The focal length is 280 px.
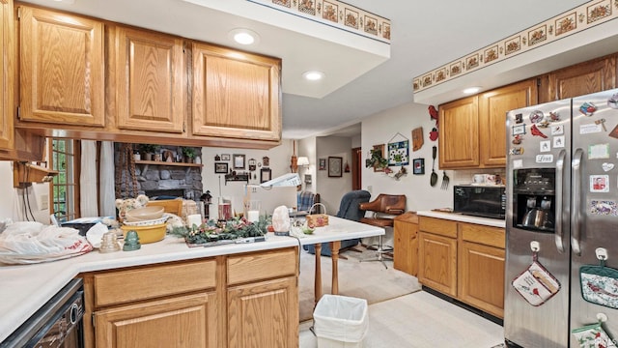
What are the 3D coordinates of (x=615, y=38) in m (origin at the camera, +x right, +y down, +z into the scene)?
(1.91, -0.84, 1.71)

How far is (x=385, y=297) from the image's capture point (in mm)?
2912

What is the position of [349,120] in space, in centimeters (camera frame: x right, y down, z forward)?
(79, -105, 541)

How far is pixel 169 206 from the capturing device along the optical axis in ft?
11.4

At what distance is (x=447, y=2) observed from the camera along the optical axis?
1.74 meters

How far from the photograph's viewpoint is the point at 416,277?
3.42 m

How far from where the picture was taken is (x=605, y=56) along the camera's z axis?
1911 millimetres

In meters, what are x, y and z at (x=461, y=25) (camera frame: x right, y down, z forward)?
(1.11, -1.09, 2.02)

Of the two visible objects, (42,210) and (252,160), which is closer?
(42,210)

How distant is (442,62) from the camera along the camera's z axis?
8.80 ft

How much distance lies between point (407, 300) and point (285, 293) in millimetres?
1715

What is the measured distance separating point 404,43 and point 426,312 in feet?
7.91

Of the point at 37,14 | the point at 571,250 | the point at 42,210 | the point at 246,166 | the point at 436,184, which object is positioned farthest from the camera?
the point at 246,166

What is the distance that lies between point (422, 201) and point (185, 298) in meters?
3.46

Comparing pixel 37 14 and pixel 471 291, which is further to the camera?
pixel 471 291

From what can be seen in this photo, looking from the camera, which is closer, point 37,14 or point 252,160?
point 37,14

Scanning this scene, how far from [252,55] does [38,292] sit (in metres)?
1.65

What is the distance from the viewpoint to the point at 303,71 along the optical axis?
2186mm

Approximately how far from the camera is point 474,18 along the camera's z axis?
1.93 metres

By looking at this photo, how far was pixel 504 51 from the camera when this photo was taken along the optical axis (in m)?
2.26

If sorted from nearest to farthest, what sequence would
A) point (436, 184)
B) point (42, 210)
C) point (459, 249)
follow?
point (42, 210) → point (459, 249) → point (436, 184)

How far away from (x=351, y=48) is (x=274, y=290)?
161 centimetres

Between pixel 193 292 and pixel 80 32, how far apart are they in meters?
1.53
